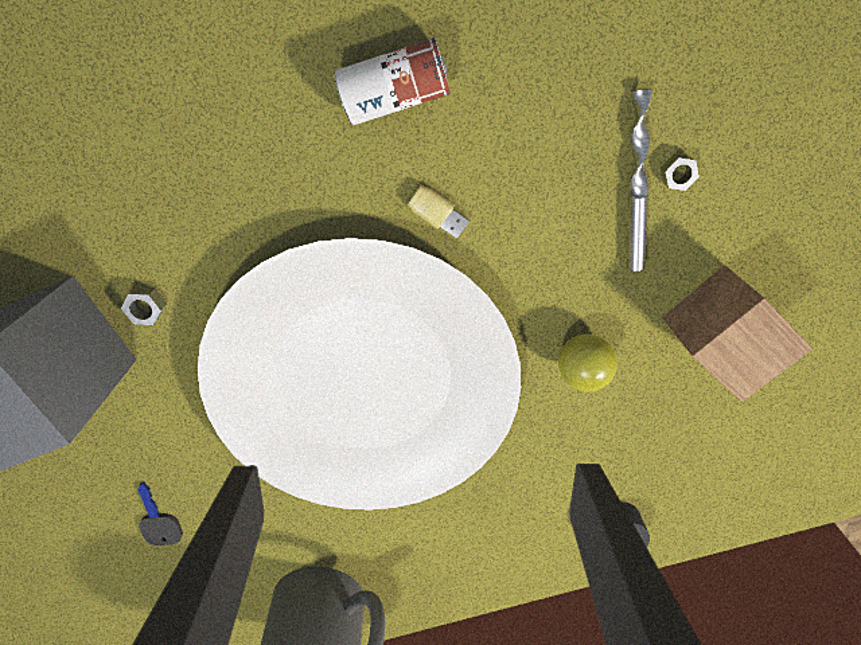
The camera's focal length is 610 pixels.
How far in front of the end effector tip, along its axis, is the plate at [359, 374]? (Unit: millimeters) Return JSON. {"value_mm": 218}
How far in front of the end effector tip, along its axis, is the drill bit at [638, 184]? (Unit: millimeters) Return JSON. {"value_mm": 213}
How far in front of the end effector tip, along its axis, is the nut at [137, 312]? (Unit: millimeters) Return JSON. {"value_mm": 216}
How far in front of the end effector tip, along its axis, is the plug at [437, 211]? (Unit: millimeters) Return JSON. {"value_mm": 213}
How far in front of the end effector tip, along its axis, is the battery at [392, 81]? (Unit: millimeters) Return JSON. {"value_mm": 194}
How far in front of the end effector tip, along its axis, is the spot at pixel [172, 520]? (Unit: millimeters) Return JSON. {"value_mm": 220}
